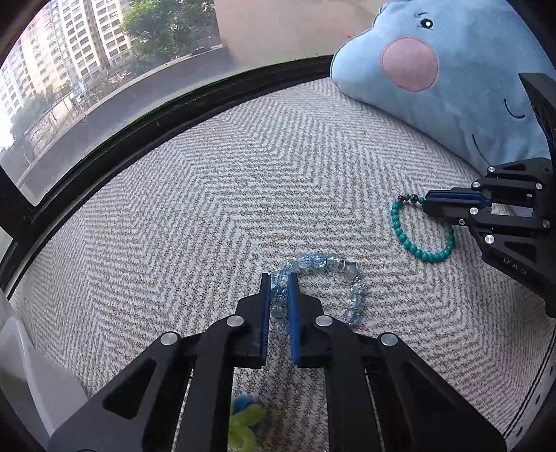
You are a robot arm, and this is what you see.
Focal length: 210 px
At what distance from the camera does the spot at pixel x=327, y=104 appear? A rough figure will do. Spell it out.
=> Twenty-six centimetres.
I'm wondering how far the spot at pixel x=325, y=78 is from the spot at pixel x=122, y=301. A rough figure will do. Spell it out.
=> Forty-three centimetres.
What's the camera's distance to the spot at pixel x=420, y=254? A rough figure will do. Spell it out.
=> Thirteen centimetres.
